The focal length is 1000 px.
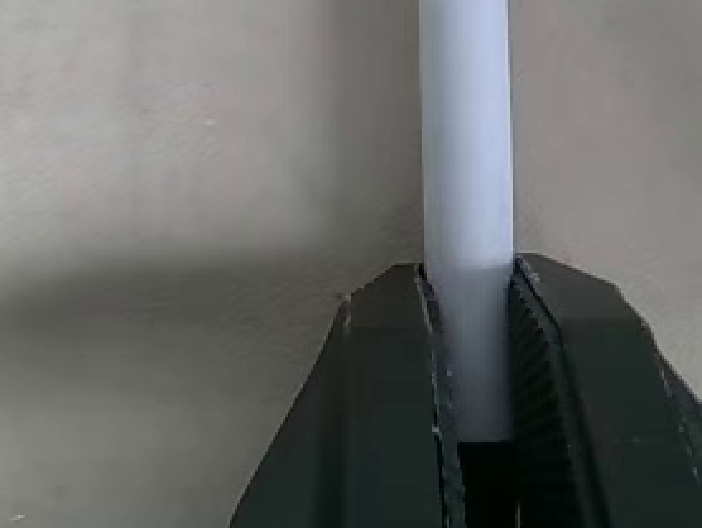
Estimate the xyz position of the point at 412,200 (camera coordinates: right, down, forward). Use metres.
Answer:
(0.006, -0.007, 0.104)

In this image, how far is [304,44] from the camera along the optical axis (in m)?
0.109

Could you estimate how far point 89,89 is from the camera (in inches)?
4.33

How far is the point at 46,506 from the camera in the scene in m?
0.100

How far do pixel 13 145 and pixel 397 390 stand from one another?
0.058 meters

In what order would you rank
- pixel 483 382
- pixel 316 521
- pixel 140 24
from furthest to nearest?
pixel 140 24 > pixel 483 382 > pixel 316 521

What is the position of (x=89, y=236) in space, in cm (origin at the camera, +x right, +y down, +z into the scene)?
(-2.7, -0.3, 10.6)

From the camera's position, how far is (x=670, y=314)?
0.101 metres

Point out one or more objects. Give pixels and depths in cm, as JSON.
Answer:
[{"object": "white-barrelled marker", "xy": [465, 79], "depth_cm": 9.8}]

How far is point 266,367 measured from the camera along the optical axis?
0.102 m

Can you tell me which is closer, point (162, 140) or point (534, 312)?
point (534, 312)

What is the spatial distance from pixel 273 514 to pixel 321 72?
0.184 ft

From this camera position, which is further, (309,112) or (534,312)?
(309,112)

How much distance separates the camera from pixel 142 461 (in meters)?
0.100

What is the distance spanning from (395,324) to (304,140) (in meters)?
0.033

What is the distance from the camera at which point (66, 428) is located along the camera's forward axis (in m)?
0.101

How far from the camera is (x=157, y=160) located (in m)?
0.108

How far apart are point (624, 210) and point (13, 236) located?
64 millimetres
